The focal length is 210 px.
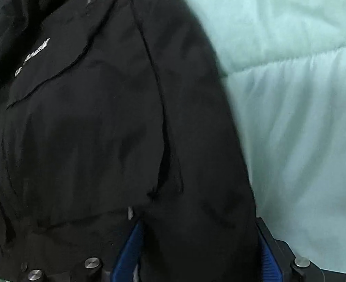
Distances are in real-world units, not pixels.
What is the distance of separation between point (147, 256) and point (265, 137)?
9.6 cm

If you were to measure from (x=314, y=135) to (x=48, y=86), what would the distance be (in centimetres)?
22.7

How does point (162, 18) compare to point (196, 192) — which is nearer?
point (196, 192)

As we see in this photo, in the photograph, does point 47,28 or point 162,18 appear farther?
point 47,28

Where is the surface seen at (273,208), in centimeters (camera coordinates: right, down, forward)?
(5.6, 3.7, 10.3)

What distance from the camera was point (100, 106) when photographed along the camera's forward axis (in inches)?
5.85

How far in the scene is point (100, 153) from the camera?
142 millimetres

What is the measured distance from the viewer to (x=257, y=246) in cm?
9.0

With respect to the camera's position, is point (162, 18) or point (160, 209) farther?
point (162, 18)

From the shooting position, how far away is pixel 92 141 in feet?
0.48

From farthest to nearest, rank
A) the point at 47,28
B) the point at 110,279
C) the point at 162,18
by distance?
the point at 47,28 > the point at 162,18 > the point at 110,279

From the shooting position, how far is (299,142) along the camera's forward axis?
0.10 meters

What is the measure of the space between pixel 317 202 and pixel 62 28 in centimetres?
29.9

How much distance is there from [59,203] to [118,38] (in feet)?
0.47

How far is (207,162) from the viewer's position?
0.11 metres

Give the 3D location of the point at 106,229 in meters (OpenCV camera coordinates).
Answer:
(-0.049, 0.060, 0.133)

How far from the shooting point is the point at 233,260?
3.49 inches

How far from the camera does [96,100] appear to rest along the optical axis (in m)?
0.15

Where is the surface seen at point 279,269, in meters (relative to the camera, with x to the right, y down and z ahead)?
(0.039, 0.047, 0.060)

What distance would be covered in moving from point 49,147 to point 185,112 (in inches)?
4.99

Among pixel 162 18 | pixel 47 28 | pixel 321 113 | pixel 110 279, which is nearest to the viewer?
pixel 110 279

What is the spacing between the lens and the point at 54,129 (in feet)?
0.54

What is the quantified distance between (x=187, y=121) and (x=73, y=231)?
0.12 meters
